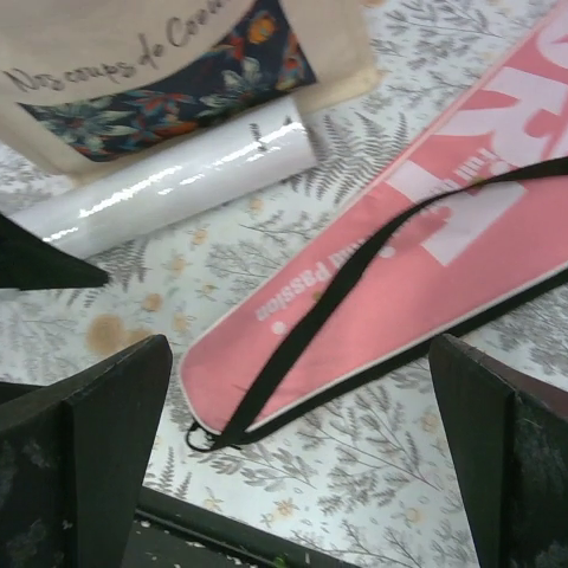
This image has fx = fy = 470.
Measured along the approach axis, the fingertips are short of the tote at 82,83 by 23.7 cm.
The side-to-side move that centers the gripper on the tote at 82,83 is 15.1 cm to the left.
